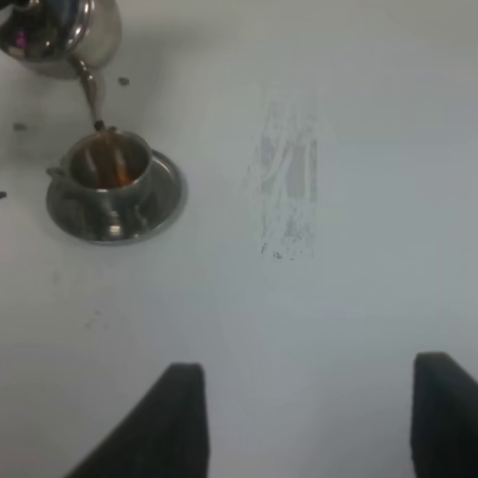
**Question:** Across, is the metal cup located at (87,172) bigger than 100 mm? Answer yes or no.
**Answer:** no

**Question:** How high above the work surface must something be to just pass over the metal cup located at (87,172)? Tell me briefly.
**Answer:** It reaches 50 mm.

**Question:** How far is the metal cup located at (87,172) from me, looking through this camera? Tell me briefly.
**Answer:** I'd say 451 mm.

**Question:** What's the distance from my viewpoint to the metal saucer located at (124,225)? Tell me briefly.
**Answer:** That's 450 mm.

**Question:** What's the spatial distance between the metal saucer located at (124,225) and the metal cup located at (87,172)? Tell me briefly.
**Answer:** Around 46 mm.

